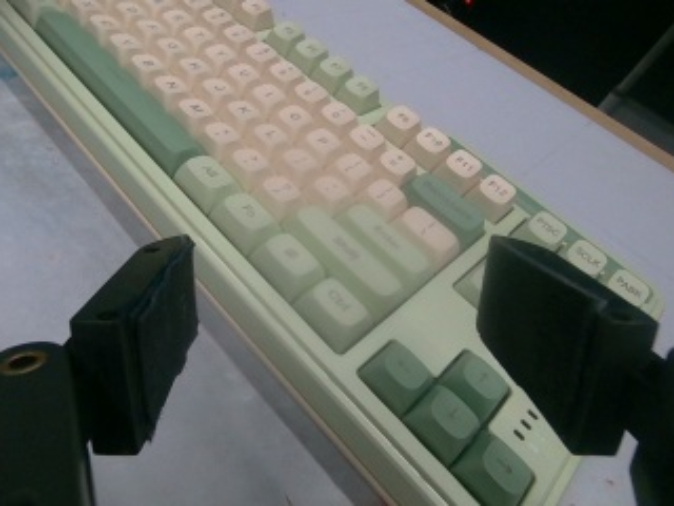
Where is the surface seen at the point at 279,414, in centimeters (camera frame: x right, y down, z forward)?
(-1.9, 5.3, 15.0)

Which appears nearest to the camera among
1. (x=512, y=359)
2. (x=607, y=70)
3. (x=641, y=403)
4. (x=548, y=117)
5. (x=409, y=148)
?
(x=641, y=403)

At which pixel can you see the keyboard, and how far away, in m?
(300,180), 0.186 m

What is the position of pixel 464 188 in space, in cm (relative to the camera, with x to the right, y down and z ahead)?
(5.8, -2.9, 21.4)

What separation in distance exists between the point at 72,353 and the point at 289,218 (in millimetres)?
112

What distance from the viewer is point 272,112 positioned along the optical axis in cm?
21.3

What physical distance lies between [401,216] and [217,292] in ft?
0.259

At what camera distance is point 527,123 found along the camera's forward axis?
1.194 ft

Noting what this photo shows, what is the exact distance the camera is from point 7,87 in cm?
20.6

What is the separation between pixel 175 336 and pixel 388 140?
16.5 cm

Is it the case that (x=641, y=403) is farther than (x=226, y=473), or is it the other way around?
(x=226, y=473)

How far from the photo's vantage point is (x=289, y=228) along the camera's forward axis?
6.68 inches

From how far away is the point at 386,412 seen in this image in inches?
5.44

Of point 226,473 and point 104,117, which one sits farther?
point 104,117

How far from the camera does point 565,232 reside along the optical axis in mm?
201

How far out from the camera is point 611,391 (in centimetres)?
7.5

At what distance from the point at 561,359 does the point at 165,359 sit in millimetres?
69

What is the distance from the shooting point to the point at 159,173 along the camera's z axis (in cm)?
17.4
